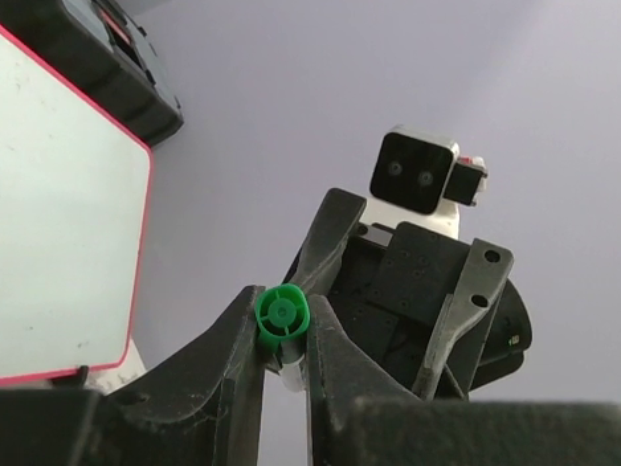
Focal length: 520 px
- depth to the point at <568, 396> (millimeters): 761
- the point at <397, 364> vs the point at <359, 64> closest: point at <397, 364>
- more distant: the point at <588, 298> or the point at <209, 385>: point at <588, 298>
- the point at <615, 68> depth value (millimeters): 796
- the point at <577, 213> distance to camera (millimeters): 782
